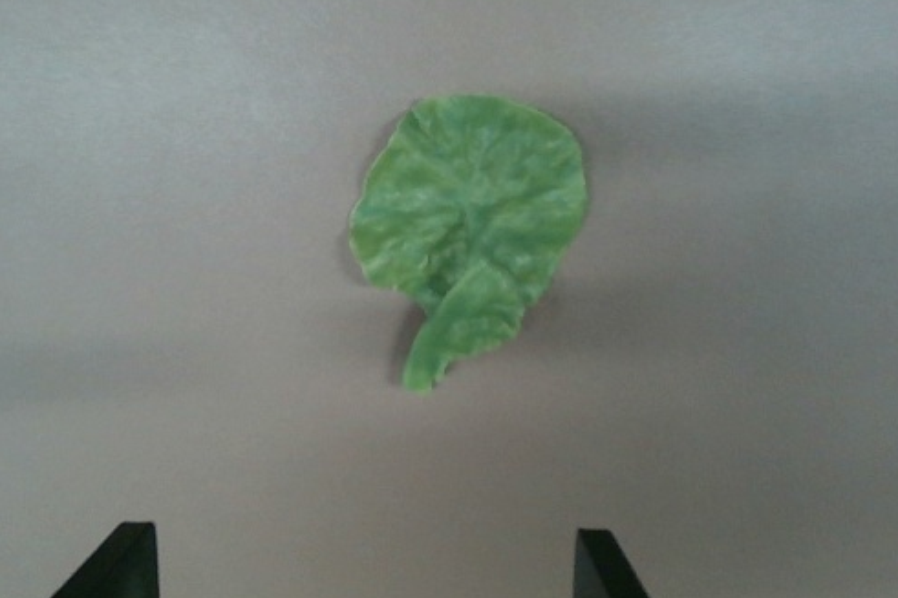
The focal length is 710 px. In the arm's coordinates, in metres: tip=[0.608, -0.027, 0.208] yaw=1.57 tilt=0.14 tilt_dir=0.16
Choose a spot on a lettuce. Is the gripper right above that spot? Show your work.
Lettuce: at (465, 222)
Where the gripper would land: (382, 321)
Error right in the picture ≈ 0.043 m
Error up in the picture ≈ 0.052 m
Picture right, in the arm's axes = (cos(yaw), sin(yaw)) = (cos(1.57), sin(1.57)) = (0.001, 1.000)
Picture up, in the arm's axes = (-sin(yaw), cos(yaw)) = (-1.000, 0.001)
Move = error right * picture right + error up * picture up = 0.043 * (0.001, 1.000) + 0.052 * (-1.000, 0.001) = (-0.052, 0.043) m
Target = tip + move = (0.608, -0.027) + (-0.052, 0.043) = (0.556, 0.016) m
Distance to move = sqrt((-0.052)^2 + 0.043^2) = 0.067 m
Lined up (within 0.02 m)? 0.067 >= 0.02, so no
